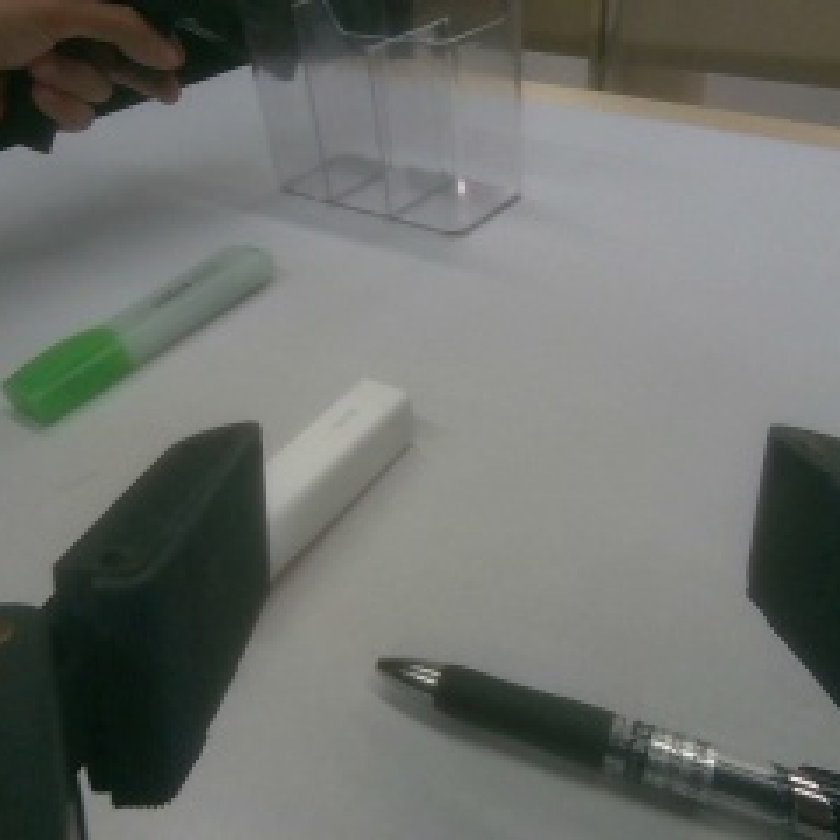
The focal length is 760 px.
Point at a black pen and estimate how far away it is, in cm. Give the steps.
Position in the image: (810, 799)
Edges: (681, 795), (696, 741)
Size in pixels = sqrt((696 - 681)^2 + (795 - 741)^2) = 56 px
Physical size: about 1.1 cm
Depth = focal length * physical size / size in pixels = 760 * 1.1 / 56 = 14.9 cm
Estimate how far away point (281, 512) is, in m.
0.20
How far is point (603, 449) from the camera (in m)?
0.24
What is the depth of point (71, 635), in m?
0.06
